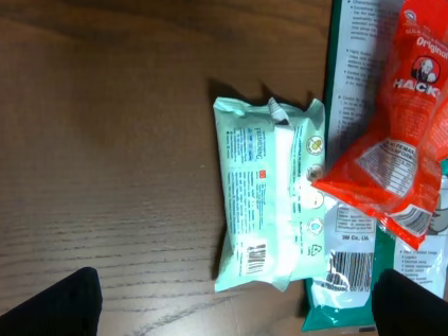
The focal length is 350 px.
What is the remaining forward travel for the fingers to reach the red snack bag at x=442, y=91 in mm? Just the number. 141
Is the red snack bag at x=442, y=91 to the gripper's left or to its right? right
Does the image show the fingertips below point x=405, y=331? no
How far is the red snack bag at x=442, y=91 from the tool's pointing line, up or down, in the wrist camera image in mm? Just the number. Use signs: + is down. -20
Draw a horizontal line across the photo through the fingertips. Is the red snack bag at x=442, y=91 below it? no
